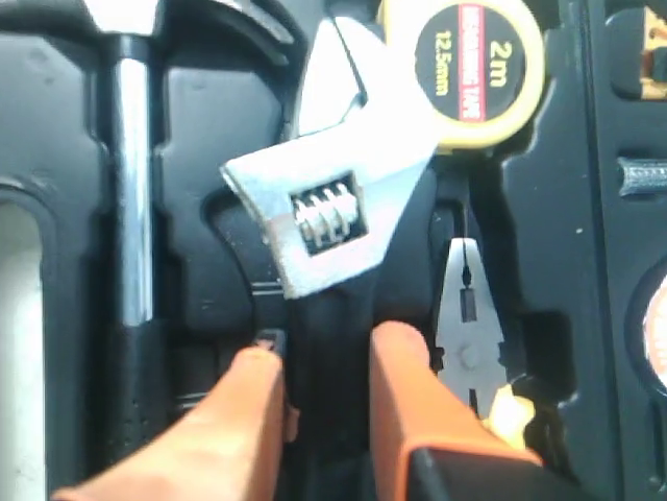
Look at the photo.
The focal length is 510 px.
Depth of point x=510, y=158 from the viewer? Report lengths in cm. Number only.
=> 16.7
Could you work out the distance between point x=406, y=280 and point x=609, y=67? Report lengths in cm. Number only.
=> 10.2
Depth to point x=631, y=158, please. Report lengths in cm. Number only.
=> 17.6
